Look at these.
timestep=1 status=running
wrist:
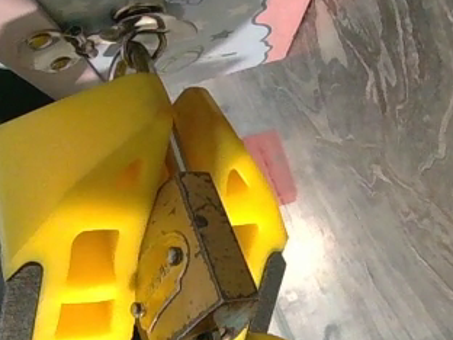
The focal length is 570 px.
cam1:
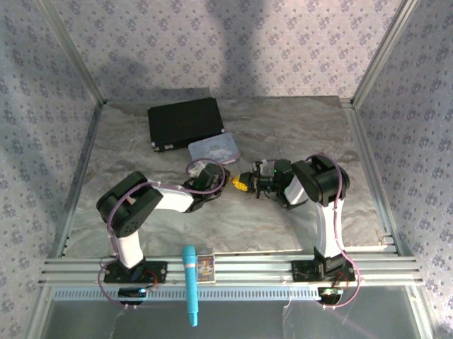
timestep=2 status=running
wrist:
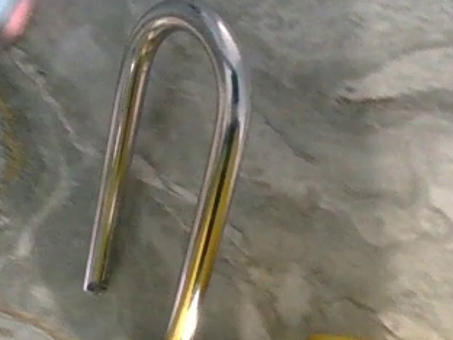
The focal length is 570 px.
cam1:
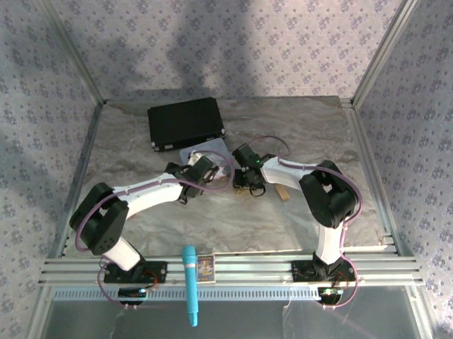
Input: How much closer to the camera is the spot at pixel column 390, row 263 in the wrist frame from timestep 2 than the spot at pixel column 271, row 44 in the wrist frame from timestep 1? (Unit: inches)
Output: 3.3 inches.
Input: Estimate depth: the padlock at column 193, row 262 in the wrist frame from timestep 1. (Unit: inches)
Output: 3.6 inches.
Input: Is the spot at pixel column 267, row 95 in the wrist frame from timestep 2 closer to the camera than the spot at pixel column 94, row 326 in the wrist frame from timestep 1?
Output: Yes.
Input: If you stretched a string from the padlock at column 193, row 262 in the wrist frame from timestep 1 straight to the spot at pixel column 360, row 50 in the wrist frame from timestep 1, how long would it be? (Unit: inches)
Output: 2.4 inches.
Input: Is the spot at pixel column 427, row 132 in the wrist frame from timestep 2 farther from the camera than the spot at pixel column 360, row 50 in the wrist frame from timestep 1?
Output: No.
